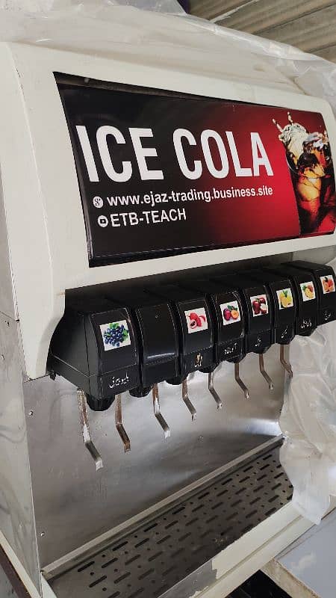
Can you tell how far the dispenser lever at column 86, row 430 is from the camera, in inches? Approximately 32.2 inches.
